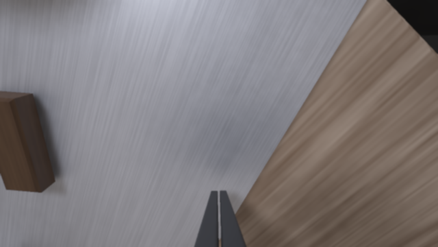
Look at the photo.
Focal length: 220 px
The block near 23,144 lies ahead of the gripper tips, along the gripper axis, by 0.3 in.
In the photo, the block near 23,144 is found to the left of the gripper.
